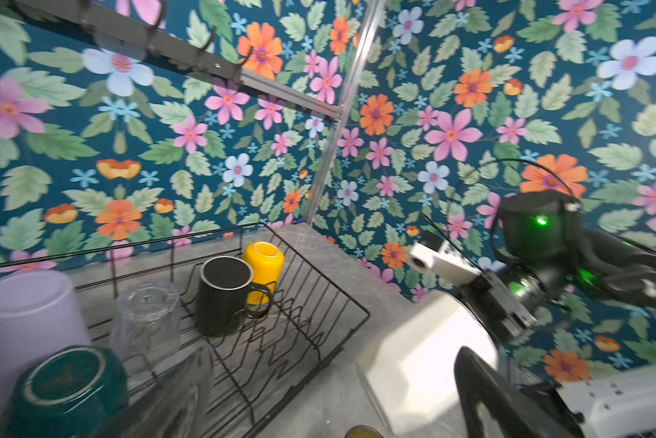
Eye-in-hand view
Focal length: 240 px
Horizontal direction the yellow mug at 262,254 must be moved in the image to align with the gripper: right.
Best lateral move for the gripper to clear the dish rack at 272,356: right.
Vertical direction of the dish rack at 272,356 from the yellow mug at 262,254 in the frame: down
